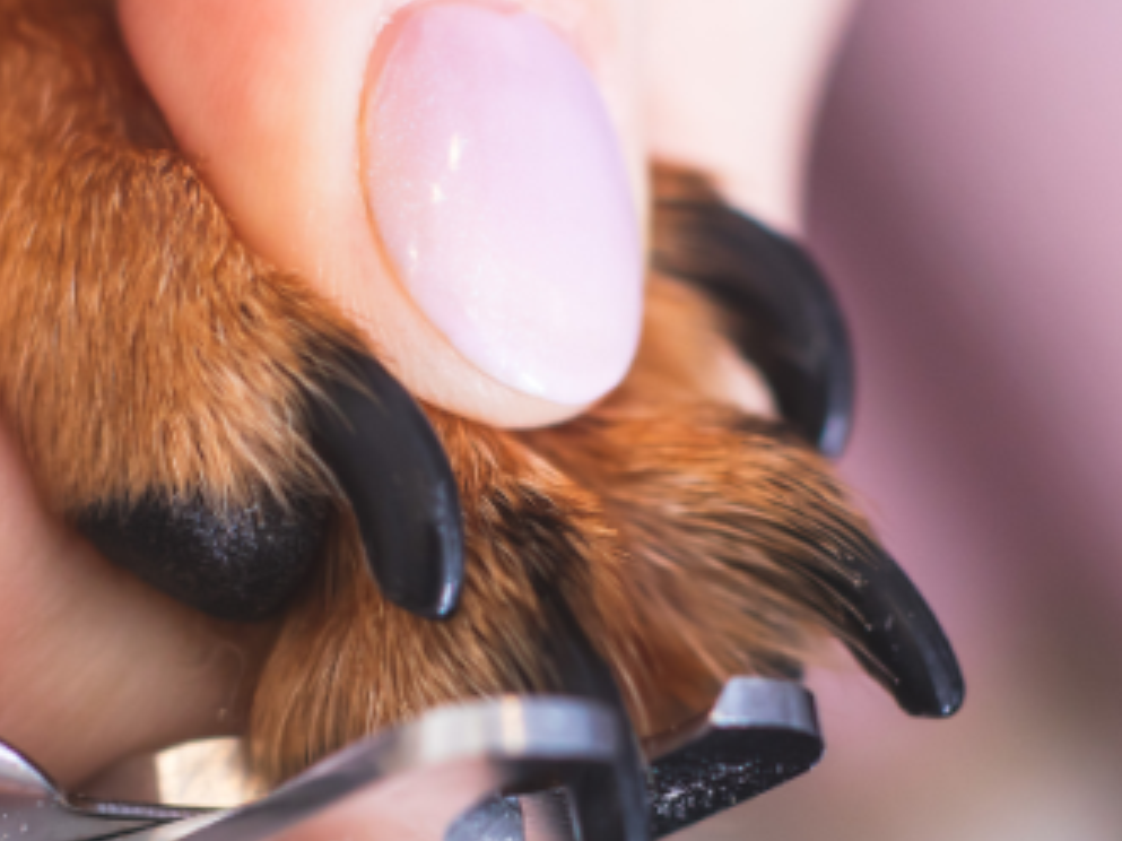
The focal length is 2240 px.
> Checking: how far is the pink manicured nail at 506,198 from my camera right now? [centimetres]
8.5 centimetres
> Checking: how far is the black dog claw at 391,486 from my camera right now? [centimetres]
7.4 centimetres
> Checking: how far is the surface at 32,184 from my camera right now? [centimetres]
8.4 centimetres
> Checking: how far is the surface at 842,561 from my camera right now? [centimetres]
7.8 centimetres
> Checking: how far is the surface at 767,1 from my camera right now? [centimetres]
12.3 centimetres
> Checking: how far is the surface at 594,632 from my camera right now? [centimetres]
7.6 centimetres
